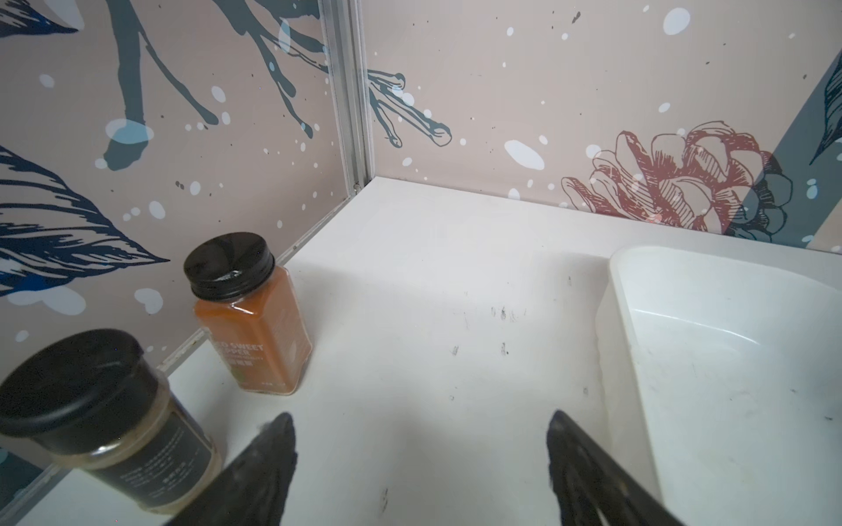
how long is the thing, the orange-filled jar at (x=247, y=311)
A: 16.2cm B: 24.4cm C: 10.7cm D: 36.8cm
-> C
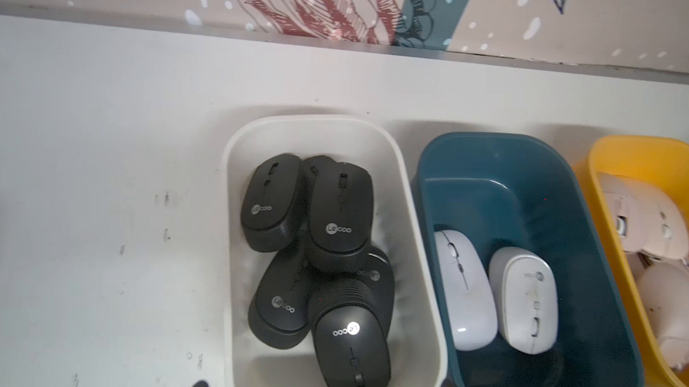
how long is the thing, the glossy black oval plastic mouse at (x=342, y=199)
A: 15.4cm B: 24.5cm C: 9.7cm
-> C
